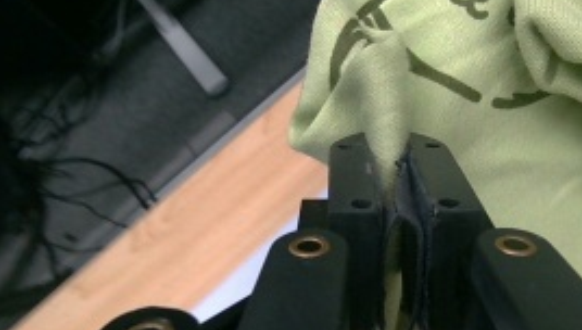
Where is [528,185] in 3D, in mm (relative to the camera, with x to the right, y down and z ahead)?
(78, 7, 146)

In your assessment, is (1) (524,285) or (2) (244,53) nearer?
(1) (524,285)

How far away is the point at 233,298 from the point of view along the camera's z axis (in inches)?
10.33

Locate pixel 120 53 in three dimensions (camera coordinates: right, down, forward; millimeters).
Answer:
(-561, -370, 1682)

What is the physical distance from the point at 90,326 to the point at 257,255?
131 millimetres

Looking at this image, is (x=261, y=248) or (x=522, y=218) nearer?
(x=522, y=218)

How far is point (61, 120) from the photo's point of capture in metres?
1.614

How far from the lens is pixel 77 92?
65.35 inches

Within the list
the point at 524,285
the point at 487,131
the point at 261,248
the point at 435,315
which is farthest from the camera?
the point at 261,248

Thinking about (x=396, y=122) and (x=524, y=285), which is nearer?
(x=524, y=285)

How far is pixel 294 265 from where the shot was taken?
0.073 m

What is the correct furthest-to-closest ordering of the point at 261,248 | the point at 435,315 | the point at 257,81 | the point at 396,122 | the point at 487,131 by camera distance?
the point at 257,81, the point at 261,248, the point at 487,131, the point at 396,122, the point at 435,315

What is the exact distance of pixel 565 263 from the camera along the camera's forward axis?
66 mm

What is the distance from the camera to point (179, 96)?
146.3 cm

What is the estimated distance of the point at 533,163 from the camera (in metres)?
0.145

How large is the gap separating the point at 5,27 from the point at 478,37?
5.071 feet

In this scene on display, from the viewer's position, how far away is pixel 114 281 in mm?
330

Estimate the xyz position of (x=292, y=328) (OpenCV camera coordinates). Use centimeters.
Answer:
(0.0, 2.1, 6.0)

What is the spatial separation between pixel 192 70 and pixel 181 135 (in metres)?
0.206

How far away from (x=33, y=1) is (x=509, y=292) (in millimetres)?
1557

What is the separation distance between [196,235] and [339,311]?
269mm

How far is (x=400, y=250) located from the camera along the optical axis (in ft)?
0.313

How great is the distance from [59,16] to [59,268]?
0.752 meters
